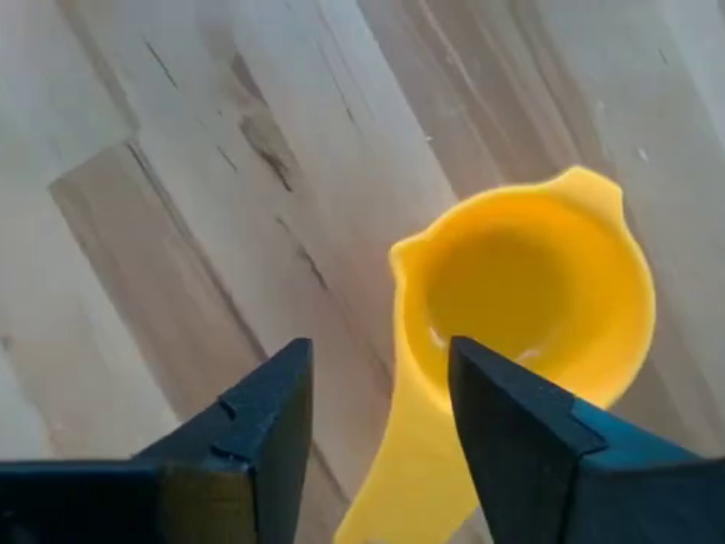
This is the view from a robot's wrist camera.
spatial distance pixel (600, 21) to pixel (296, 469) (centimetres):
17.4
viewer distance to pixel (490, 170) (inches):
6.9
